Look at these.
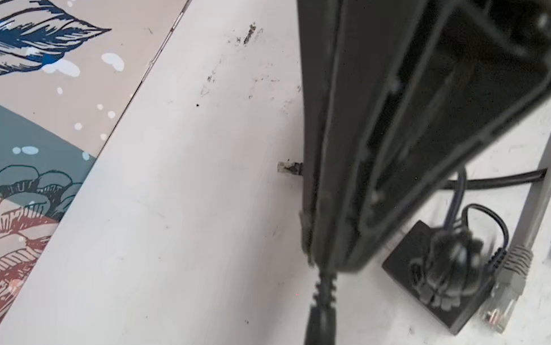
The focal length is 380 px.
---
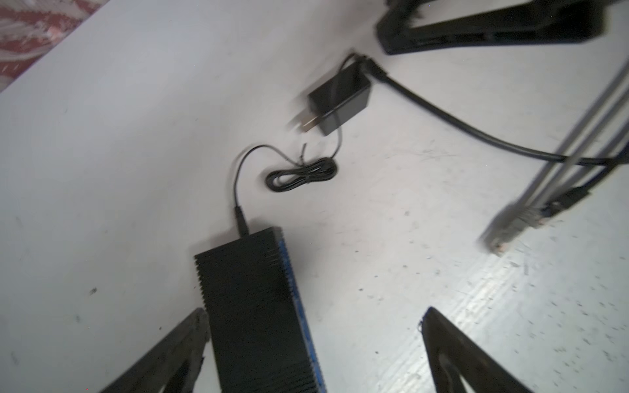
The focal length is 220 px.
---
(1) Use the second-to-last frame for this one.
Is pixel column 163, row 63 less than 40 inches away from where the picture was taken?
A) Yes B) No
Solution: A)
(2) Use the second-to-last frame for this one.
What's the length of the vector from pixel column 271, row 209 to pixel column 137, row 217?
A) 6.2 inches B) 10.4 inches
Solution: A)
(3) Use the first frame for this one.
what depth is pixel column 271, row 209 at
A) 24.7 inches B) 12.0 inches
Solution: B)
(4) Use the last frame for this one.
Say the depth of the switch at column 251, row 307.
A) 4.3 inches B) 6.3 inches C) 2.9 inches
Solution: B)
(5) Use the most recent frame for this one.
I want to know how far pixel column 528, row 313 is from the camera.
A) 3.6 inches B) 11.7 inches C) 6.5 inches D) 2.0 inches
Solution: C)
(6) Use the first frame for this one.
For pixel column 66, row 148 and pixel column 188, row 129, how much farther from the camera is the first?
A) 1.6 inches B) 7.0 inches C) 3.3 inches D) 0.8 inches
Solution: C)
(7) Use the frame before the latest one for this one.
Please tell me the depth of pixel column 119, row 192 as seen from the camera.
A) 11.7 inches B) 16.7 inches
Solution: B)
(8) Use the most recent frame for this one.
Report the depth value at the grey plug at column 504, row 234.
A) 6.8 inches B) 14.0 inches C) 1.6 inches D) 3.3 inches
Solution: A)
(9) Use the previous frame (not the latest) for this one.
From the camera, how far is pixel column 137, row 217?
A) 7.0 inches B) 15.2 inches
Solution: B)
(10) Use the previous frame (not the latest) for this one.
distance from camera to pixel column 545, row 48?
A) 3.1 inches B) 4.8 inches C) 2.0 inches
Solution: A)
